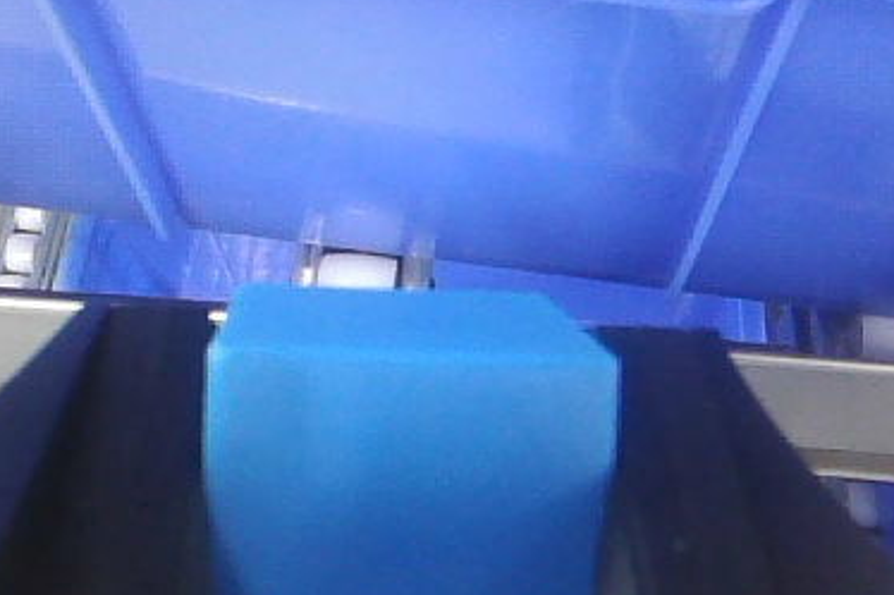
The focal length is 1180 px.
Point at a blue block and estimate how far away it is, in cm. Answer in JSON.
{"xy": [409, 445], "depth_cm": 9.4}
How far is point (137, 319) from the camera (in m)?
0.110
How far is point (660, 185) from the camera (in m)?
0.267
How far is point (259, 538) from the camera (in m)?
0.094
